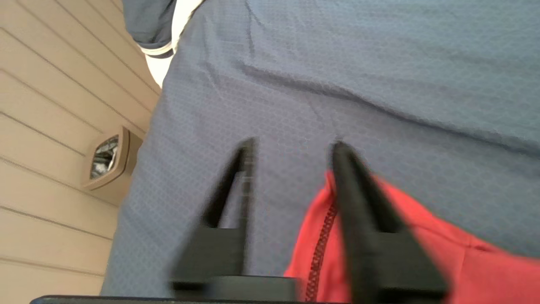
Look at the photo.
Input: What distance is pixel (461, 204) from the camera at (centimeters)? Tell me briefly.
Output: I'd say 17.1 cm.
Input: Camera-wise, pixel (512, 161) or pixel (77, 217), which is closer? Tell me briefly.
Output: The closer one is pixel (512, 161).
Input: Depth of pixel (494, 42) from the viewer (centimeters)? Tell me briefly.
Output: Depth: 21.7 cm.
Input: Which is nearer in depth, pixel (269, 45) or pixel (58, 95)? Tell me briefly.
Output: The nearer one is pixel (269, 45).
Input: Let me know the depth of pixel (509, 47). In centimeters, please. Tell me briefly.
Output: Looks like 20.9 cm.
Input: Calculate the distance from pixel (494, 42) to pixel (461, 204). In centimeters, please. Tell me briefly.
Output: Looks like 14.1 cm.
